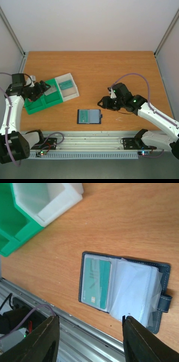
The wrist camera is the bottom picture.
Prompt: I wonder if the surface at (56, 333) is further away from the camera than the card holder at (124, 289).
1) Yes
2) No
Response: 2

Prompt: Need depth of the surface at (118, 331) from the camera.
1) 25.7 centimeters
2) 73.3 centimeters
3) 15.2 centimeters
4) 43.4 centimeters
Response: 1

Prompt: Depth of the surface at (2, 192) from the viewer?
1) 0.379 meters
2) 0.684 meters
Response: 1

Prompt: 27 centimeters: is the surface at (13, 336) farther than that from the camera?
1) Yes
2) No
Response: 1

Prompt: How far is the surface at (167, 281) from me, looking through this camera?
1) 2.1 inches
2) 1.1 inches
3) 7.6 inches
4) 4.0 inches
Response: 3

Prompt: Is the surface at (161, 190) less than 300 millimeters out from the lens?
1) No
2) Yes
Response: 2

